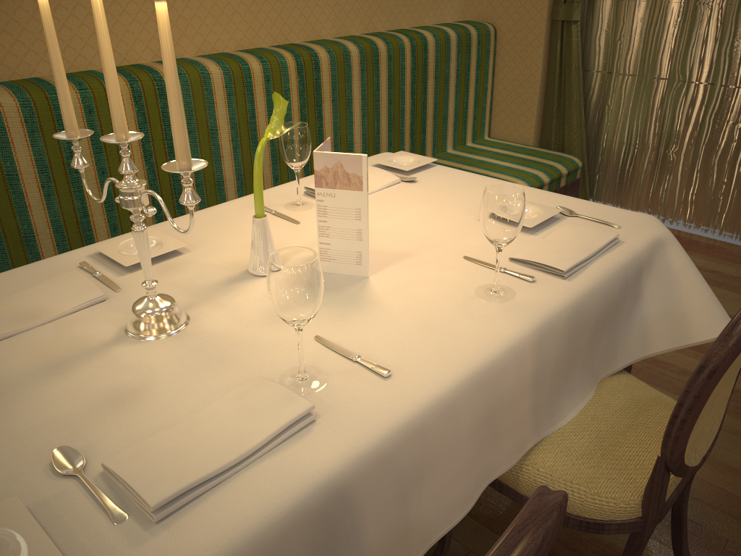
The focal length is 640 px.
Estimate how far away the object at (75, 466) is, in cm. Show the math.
Endpoints: (55, 448), (127, 519)
True size ≈ 13.5 cm
Apparent size = √((127 − 55)² + (519 − 448)²) = 101 px
Depth = focal length × true size / apparent size = 640 × 13.5 / 101 = 85.5 cm
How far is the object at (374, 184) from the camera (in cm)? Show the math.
Endpoints: (312, 196), (392, 173)
True size ≈ 24.8 cm
Apparent size = √((392 − 312)² + (196 − 173)²) = 83 px
Depth = focal length × true size / apparent size = 640 × 24.8 / 83 = 191.2 cm
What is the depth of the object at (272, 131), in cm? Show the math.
Endpoints: (274, 92), (258, 275)
True size ≈ 40.0 cm
Apparent size = √((274 − 258)² + (275 − 92)²) = 184 px
Depth = focal length × true size / apparent size = 640 × 40.0 / 184 = 139.1 cm
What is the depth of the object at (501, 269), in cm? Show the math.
Endpoints: (463, 258), (534, 280)
True size ≈ 16.5 cm
Apparent size = √((534 − 463)² + (280 − 258)²) = 74 px
Depth = focal length × true size / apparent size = 640 × 16.5 / 74 = 142.7 cm
